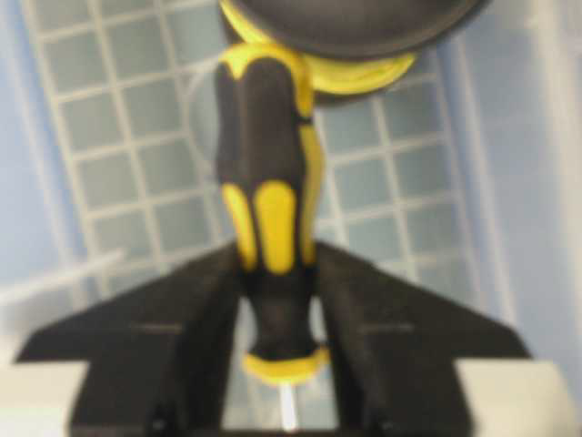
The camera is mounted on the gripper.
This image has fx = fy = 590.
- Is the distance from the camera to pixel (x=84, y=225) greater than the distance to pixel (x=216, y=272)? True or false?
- true
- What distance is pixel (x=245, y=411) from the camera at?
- 26.9 cm from the camera.
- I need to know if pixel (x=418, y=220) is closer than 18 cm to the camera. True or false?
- false
